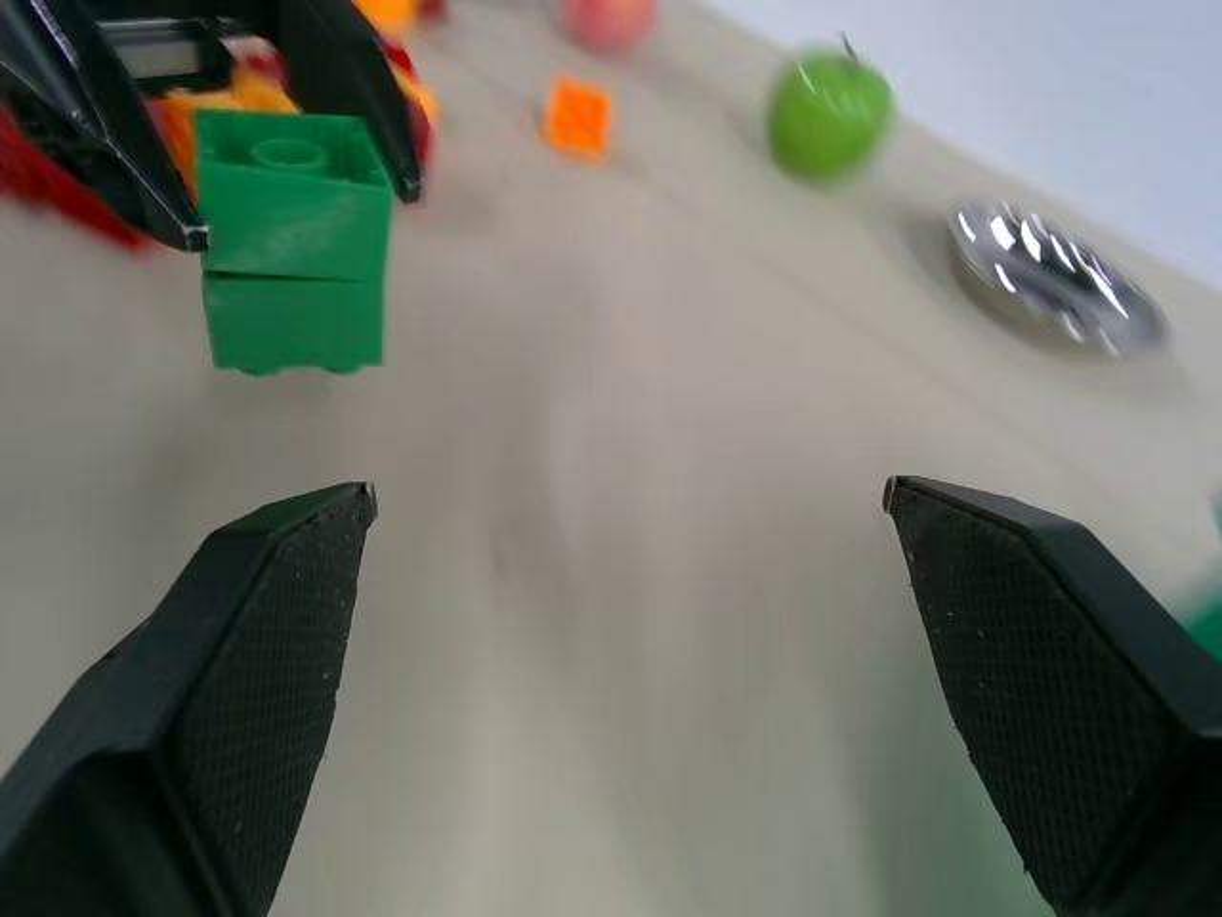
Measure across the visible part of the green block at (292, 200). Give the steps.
True span ~ 3.4 cm
Edge pixels: (289, 276), (297, 114)
Span in pixels = sqrt((297 - 289)**2 + (276 - 114)**2) = 162 px
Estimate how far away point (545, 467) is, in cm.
24.2
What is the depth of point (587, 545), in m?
0.23
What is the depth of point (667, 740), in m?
0.19
